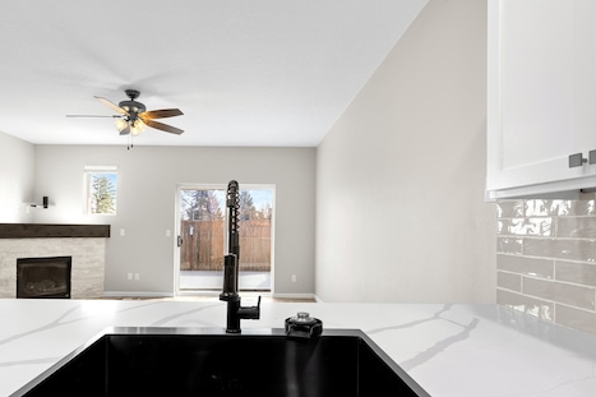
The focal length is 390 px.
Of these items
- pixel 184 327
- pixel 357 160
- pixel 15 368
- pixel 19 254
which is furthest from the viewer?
pixel 19 254

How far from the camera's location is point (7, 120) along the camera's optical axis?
496 cm

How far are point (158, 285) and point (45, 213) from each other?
2.40 m

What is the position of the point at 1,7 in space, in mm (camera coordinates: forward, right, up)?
(2410, -1947, 1256)

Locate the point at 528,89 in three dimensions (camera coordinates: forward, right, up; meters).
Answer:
(1.08, 0.58, 0.27)

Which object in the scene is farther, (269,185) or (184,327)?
(269,185)

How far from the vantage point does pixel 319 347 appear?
1.01 m

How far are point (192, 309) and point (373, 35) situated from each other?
248 cm

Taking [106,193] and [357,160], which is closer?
[357,160]

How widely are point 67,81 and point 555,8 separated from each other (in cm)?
396

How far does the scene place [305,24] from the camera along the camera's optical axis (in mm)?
2818

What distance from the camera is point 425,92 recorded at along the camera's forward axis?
251 centimetres

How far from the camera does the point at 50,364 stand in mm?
723

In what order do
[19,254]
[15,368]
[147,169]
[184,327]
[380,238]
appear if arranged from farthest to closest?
[147,169]
[19,254]
[380,238]
[184,327]
[15,368]

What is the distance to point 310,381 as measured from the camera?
99 cm

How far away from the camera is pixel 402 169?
2831mm

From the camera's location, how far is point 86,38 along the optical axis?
9.44ft

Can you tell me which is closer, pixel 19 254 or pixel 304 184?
pixel 19 254

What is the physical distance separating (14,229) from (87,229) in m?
1.09

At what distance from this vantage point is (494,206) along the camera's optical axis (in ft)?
5.53

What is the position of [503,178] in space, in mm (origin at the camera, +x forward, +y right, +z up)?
(1171, 572, 53)

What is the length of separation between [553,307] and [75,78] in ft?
13.2

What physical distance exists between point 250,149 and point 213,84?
9.51 feet
